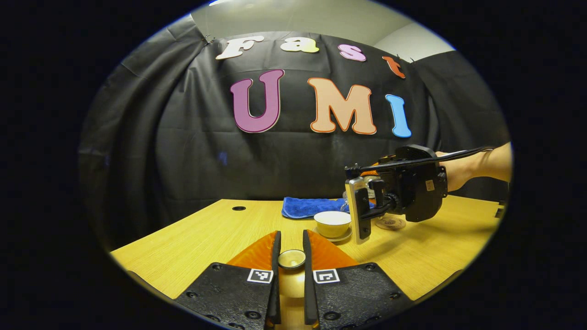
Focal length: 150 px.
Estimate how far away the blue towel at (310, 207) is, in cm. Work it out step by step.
Physical size ≈ 17.5 cm
Endpoints: (282, 207), (340, 208)
Apparent size = sqrt((340 - 282)^2 + (208 - 207)^2) = 58 px
Distance = focal length * physical size / apparent size = 150 * 17.5 / 58 = 45.3 cm
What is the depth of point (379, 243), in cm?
22.5
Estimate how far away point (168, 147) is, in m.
0.489
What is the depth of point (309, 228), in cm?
34.2
